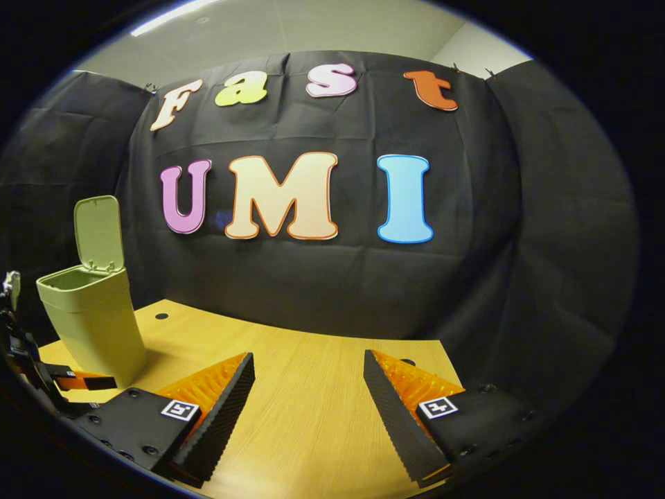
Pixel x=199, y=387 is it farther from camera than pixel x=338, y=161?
No.
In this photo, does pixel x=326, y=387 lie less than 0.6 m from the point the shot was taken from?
Yes.
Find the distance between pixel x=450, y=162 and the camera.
Around 0.590 m.
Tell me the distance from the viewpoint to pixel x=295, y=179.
Around 0.656 m.
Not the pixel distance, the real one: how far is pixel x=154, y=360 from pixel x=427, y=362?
Around 0.797 m.
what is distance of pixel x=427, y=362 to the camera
Around 0.533 m.
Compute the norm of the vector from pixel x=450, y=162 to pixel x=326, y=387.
Around 0.815 m.
